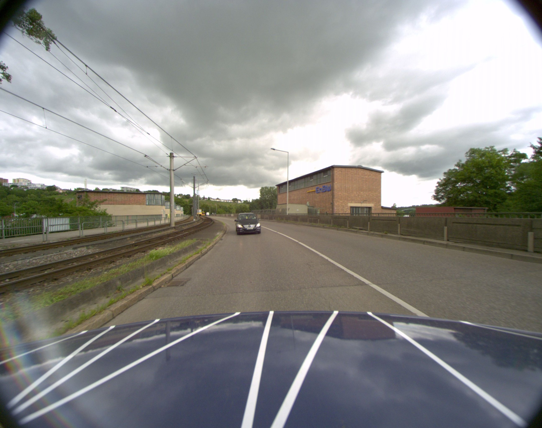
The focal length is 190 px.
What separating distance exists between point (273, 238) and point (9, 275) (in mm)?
10013

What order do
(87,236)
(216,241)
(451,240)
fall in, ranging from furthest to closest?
1. (87,236)
2. (216,241)
3. (451,240)

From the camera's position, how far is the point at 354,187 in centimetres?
3211

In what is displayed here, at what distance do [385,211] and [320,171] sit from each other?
14415 mm

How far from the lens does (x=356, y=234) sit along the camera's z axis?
11732mm

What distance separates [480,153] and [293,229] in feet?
143

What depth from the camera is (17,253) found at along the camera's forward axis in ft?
27.1

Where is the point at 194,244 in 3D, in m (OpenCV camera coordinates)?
(-3.47, 1.26, 8.55)

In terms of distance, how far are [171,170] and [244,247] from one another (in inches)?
497

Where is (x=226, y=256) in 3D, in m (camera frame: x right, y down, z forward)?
(-1.85, 1.64, 7.73)

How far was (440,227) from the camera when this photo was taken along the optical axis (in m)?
7.33

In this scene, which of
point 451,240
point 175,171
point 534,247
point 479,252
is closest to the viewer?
point 534,247

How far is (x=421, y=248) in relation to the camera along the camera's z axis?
750 cm

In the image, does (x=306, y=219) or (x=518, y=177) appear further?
(x=518, y=177)

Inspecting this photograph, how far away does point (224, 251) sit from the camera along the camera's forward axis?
870cm

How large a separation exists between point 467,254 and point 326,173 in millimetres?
28608

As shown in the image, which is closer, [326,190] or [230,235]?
[230,235]

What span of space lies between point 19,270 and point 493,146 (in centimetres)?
6103

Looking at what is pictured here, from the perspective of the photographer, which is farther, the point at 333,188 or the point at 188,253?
the point at 333,188

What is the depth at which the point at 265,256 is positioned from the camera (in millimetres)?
7405

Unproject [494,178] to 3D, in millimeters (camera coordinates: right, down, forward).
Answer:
(36196, -6097, 31025)

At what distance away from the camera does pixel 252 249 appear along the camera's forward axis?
897 cm

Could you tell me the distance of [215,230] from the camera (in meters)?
17.0
